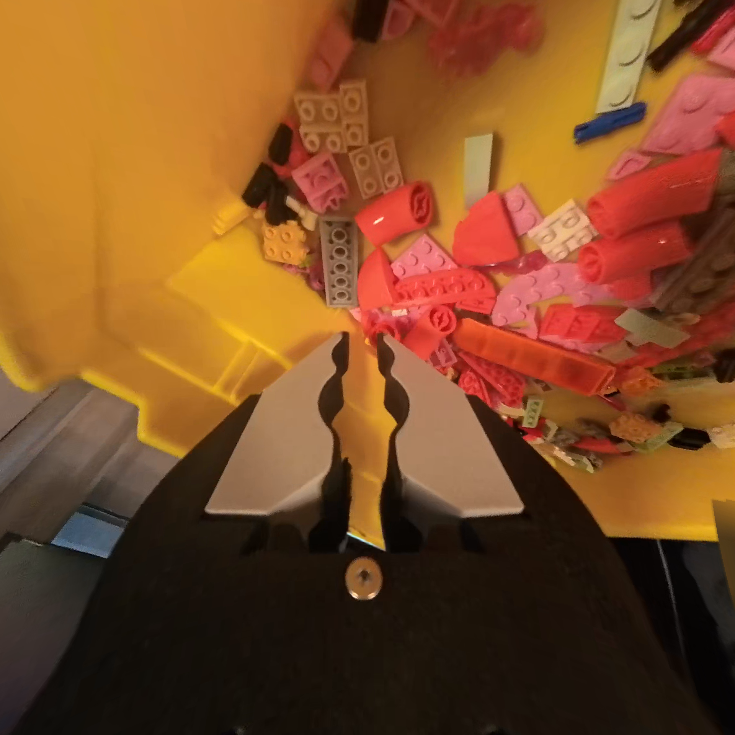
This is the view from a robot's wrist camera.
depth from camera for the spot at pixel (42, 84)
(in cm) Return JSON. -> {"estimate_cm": 4.5}
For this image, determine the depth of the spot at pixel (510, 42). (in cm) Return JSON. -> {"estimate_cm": 8.2}
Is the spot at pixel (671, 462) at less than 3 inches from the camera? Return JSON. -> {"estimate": false}
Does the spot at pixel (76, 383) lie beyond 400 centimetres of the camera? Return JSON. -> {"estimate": false}
